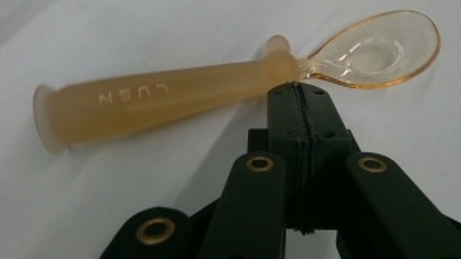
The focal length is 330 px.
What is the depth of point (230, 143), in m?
0.11
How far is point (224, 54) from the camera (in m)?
0.12
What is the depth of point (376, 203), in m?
0.06
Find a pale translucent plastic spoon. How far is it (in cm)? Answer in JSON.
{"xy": [384, 49], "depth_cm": 13.1}
